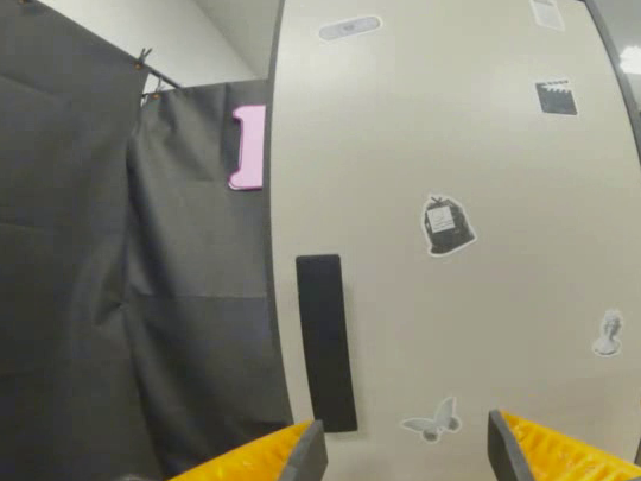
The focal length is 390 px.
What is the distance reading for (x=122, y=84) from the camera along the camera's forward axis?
1.123 m

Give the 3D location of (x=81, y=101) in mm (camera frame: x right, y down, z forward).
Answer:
(-773, -460, 940)

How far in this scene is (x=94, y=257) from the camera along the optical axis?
3.242ft

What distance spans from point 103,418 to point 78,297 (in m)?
0.392

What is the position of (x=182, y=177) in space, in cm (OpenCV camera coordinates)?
(-45.5, -22.1, 116.1)

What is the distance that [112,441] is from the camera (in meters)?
0.830

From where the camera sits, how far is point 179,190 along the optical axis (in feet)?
3.758

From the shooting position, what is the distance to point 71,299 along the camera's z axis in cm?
89.6

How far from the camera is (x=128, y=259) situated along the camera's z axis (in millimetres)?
1078

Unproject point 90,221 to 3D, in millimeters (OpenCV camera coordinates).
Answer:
(-699, -53, 994)

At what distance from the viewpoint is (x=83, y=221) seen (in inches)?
38.01

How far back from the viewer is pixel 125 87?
113.9 centimetres

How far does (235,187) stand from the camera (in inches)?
45.96

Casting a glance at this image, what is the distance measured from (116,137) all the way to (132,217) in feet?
1.049

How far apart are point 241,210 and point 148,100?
2.163 feet

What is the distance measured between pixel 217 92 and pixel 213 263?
2.340 feet

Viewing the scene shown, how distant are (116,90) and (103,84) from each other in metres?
0.071

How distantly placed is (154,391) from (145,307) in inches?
11.43
